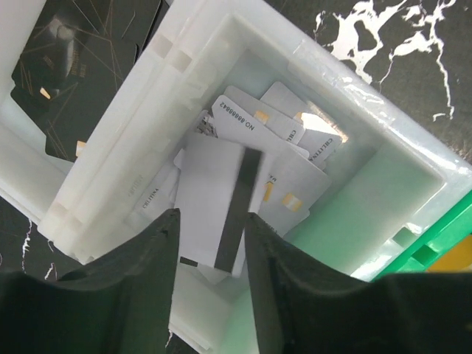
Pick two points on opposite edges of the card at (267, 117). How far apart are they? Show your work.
Physical span ≈ 5.4 cm
Edges: (224, 93), (302, 136)
Span in the image = sqrt((302 - 224)^2 + (136 - 93)^2) = 89 px
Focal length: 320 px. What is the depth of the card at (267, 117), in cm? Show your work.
Distance from the camera = focal length * physical span / span in the image = 320 * 5.4 / 89 = 19.4 cm
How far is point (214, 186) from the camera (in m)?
0.204
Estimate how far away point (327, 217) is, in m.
0.186
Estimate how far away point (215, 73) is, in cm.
16.1
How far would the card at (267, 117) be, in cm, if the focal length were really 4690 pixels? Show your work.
Distance from the camera = focal length * physical span / span in the image = 4690 * 5.4 / 89 = 284.6 cm
